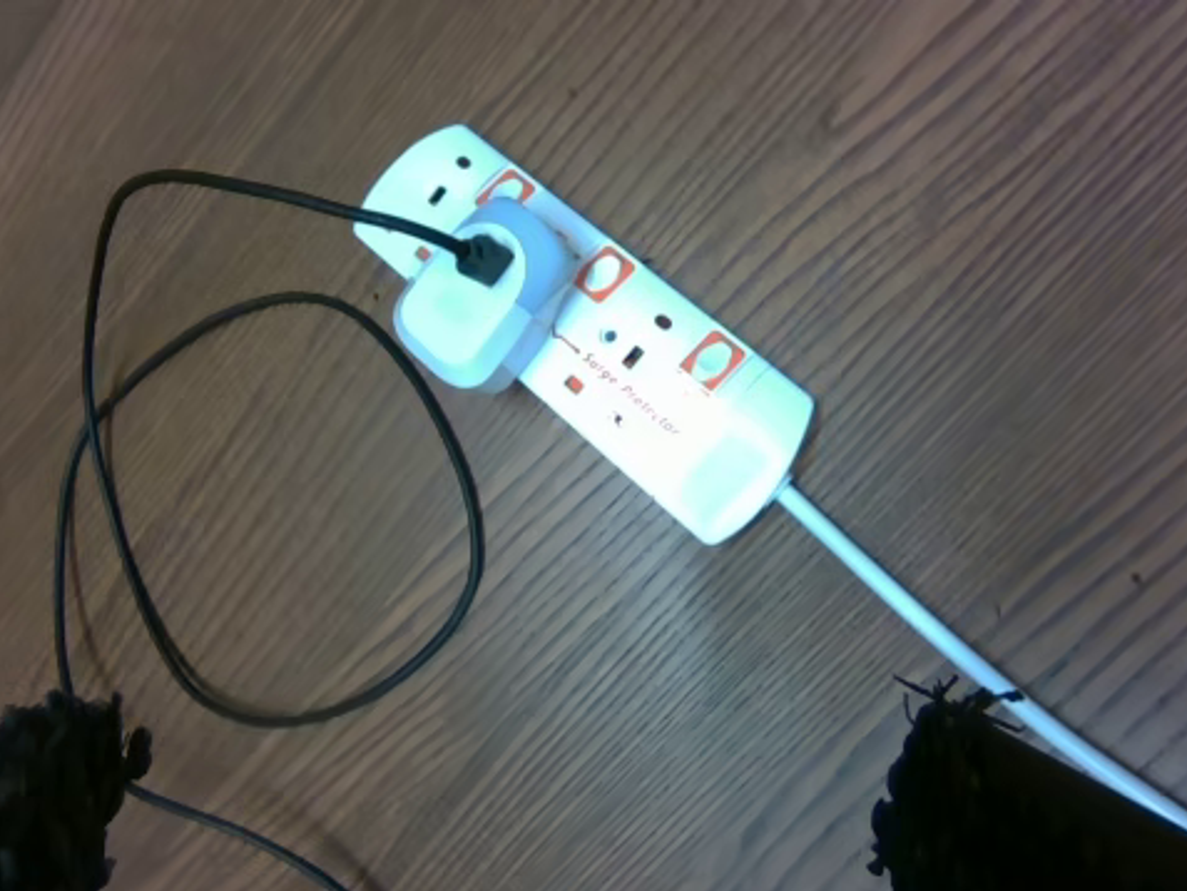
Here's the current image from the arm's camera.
Input: Give me the depth of the plug at column 481, row 299. Answer in cm.
Output: around 29.0 centimetres
Input: Does the plug at column 481, row 299 fit in 10 centimetres of space side to side? Reply YES or NO.
Output: YES
